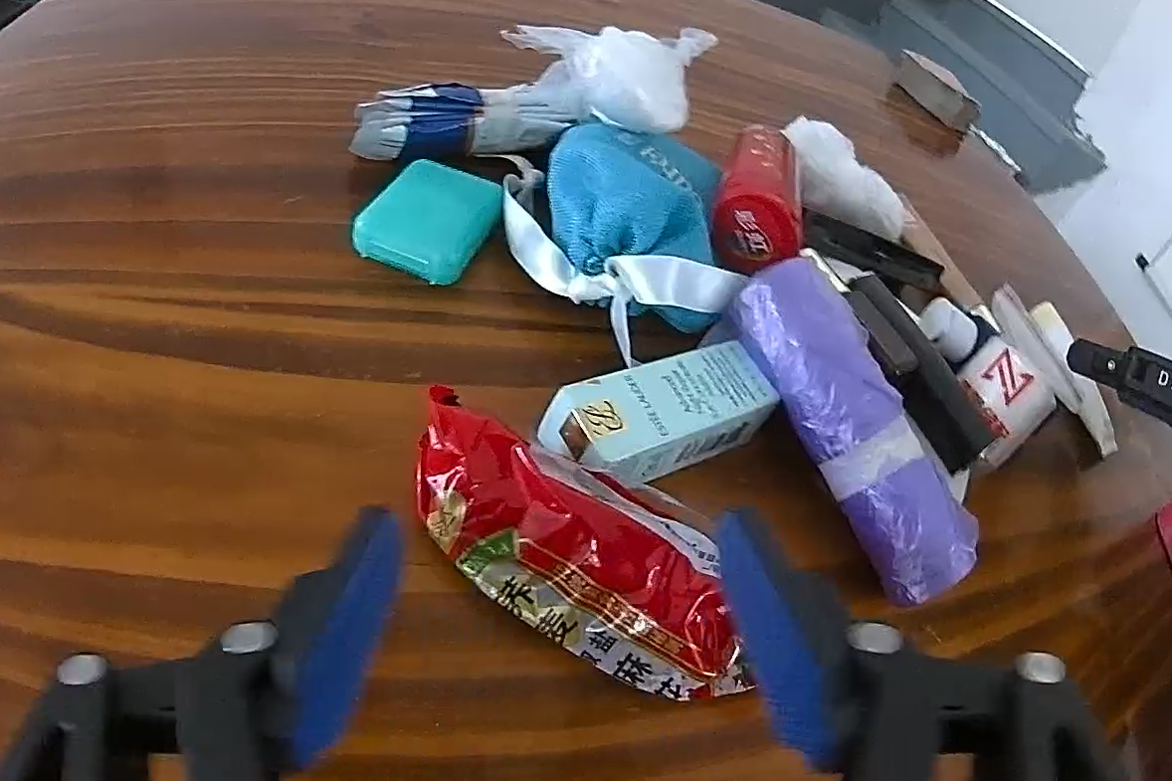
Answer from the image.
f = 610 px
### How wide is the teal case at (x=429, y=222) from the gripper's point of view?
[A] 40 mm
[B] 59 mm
A

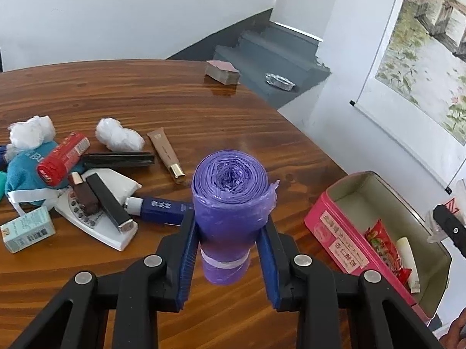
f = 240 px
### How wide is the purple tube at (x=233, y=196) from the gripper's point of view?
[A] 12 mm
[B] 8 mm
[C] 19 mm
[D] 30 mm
D

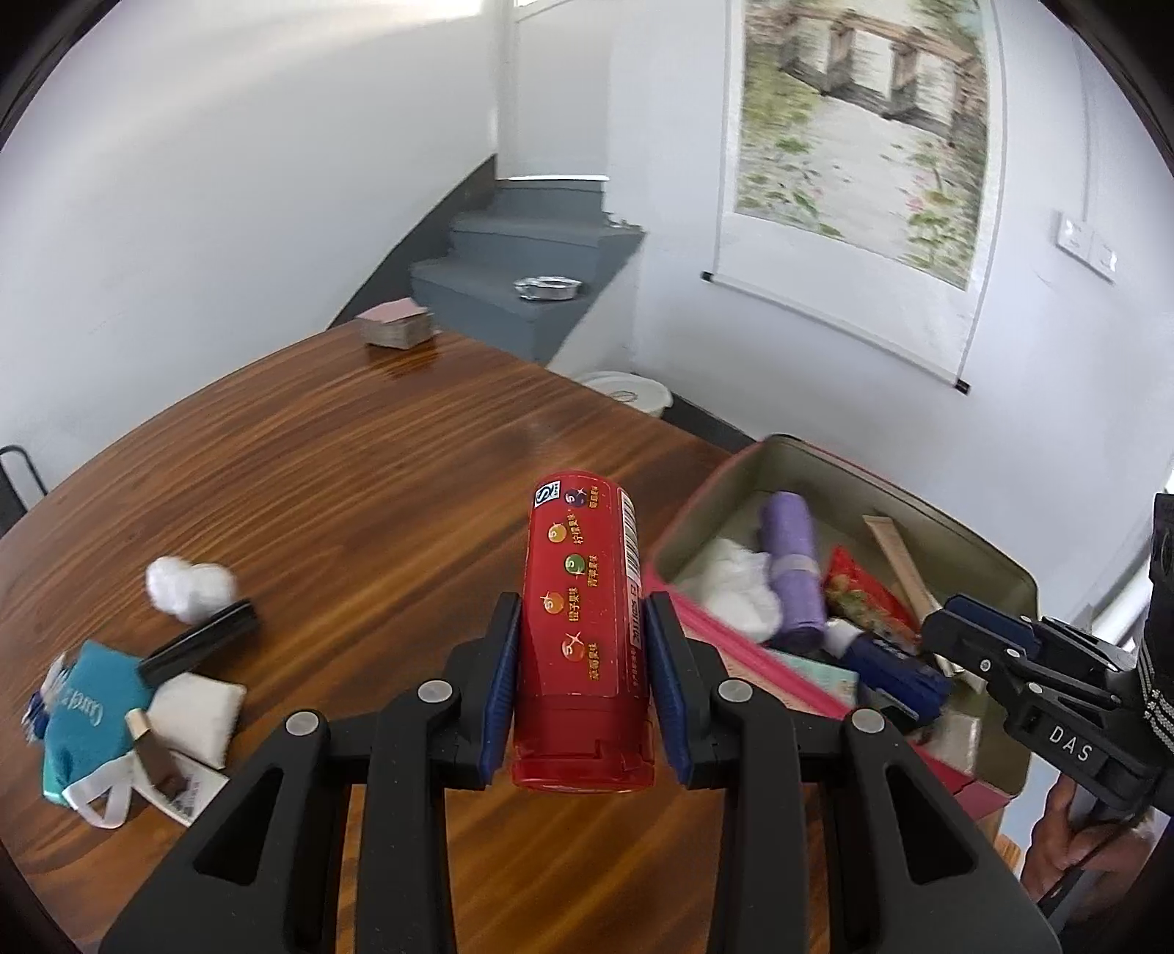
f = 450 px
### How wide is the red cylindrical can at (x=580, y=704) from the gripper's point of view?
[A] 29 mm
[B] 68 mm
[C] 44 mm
A

